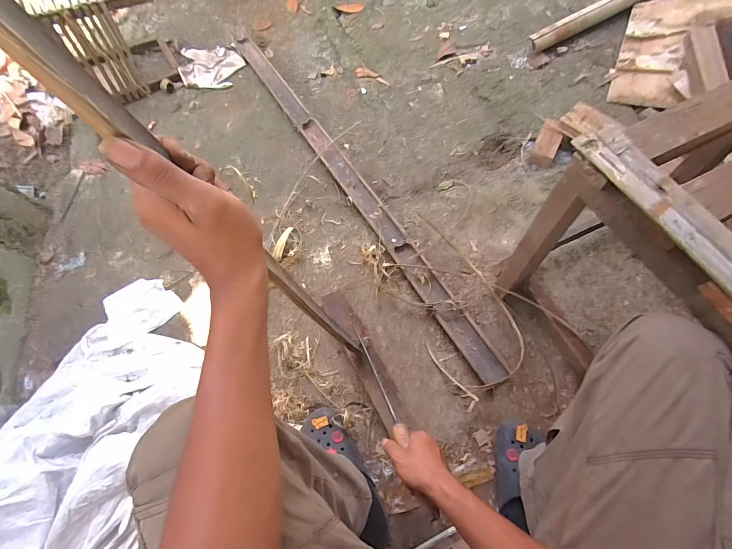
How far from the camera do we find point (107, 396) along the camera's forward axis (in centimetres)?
69.9

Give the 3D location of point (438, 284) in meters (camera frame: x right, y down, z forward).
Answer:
(0.172, 0.024, 0.840)

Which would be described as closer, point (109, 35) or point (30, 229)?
point (30, 229)

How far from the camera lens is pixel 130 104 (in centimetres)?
123.5

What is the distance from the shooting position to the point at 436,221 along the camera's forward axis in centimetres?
94.8

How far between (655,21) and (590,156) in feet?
4.131

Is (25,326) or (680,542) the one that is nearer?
(680,542)

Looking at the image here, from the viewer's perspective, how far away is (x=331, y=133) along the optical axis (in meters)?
1.125

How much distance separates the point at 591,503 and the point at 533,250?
40.4 centimetres

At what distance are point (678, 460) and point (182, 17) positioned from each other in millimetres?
1979

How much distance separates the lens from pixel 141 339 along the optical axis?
0.831 metres

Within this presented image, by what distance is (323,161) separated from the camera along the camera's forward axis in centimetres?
104.6

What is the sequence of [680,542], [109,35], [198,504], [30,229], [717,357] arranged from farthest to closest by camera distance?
[109,35] > [30,229] > [717,357] > [680,542] > [198,504]

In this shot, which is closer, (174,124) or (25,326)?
(25,326)

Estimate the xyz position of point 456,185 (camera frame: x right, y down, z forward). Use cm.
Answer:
(25.7, -25.2, 100.9)

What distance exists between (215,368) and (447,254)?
2.433 ft

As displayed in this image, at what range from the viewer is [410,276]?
848mm

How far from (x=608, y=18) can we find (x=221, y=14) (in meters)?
1.487

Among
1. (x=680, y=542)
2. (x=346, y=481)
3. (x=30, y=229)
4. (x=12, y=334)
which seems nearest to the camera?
(x=680, y=542)

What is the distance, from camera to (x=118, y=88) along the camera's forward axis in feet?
3.881

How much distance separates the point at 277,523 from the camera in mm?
260

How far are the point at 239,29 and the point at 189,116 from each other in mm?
476

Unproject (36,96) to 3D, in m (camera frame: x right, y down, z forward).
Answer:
(-1.156, -0.623, 1.247)
